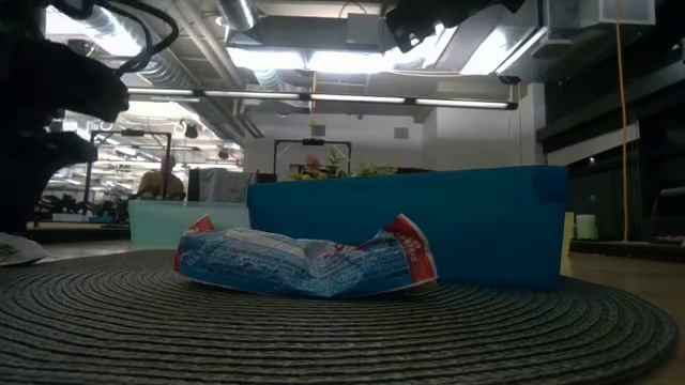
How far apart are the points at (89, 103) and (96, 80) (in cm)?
2.1
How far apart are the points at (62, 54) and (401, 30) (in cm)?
38.0
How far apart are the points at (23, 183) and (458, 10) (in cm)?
43.4
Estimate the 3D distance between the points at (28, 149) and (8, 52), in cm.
8.1
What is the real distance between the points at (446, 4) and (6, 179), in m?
0.43
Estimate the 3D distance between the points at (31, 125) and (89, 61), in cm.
7.9
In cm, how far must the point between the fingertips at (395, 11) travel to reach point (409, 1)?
1.7
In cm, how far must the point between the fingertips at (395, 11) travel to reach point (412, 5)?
1.9
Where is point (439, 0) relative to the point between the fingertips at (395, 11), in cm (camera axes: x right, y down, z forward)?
4.6, -1.0, -0.2
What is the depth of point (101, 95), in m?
0.26
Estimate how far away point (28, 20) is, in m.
0.27
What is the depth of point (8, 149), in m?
0.28
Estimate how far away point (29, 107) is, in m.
0.27
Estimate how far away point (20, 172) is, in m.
0.27
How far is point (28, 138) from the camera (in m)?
0.28
